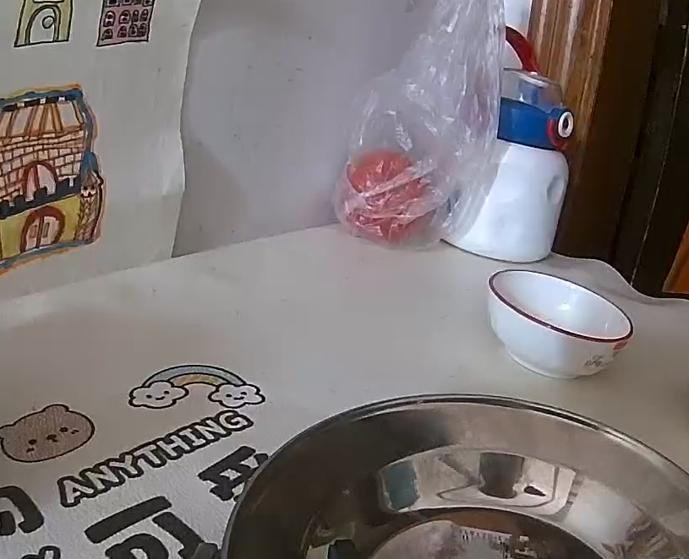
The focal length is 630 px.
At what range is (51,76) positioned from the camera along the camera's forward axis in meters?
0.315

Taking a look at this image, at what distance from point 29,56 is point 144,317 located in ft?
0.532

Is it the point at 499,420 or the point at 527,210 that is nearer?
the point at 499,420

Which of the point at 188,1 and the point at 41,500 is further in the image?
the point at 188,1

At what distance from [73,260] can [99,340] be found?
0.080 metres

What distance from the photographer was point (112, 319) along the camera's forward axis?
325 millimetres

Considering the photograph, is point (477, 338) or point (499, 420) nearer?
point (499, 420)

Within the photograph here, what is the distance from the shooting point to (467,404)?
8.56 inches

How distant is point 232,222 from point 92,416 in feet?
0.791

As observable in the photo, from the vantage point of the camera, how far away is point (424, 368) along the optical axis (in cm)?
32.8

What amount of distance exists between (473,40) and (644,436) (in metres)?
0.295

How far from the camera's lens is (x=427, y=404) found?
215 mm

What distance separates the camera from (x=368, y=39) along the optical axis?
0.510 m

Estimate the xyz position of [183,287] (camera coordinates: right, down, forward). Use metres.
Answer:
(-0.097, 0.004, 0.377)

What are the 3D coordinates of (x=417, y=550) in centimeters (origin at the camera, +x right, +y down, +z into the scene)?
(2.4, 8.3, 18.3)

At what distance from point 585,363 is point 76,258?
0.982ft

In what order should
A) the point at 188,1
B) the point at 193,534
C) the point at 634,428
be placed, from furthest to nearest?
the point at 188,1 → the point at 634,428 → the point at 193,534

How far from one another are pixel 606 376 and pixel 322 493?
0.243m

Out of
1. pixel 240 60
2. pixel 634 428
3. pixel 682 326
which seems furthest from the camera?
pixel 682 326

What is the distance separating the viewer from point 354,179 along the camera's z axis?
49.6cm

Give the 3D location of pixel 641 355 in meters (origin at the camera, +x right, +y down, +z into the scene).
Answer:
(0.202, 0.043, 0.394)

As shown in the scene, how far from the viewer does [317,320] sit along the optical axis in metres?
0.363

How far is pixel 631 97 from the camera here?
25.92 inches
